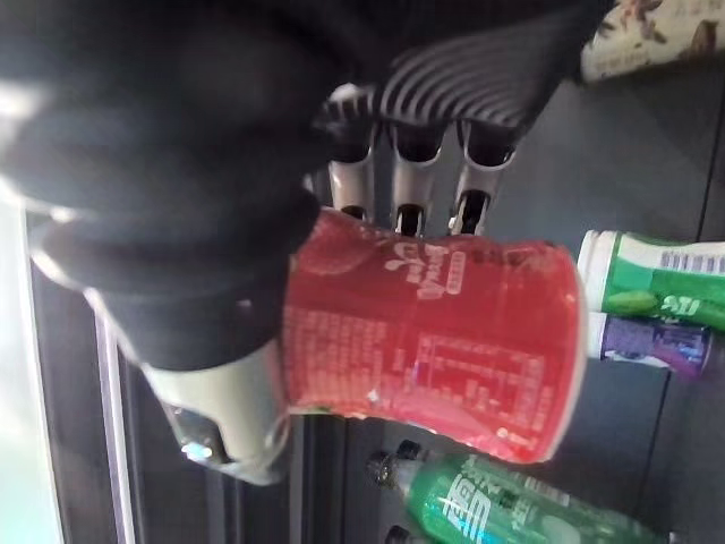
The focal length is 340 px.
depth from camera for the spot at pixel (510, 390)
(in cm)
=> 8.2 cm
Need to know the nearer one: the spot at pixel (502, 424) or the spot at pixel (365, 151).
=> the spot at pixel (502, 424)
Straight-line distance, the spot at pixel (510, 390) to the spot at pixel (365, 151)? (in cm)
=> 9.5 cm
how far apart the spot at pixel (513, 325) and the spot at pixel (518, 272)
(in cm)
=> 1.6 cm
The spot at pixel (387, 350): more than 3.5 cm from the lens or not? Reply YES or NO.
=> YES
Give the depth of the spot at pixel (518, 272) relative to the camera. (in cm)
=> 9.0 cm
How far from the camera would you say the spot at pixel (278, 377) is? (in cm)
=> 7.8 cm
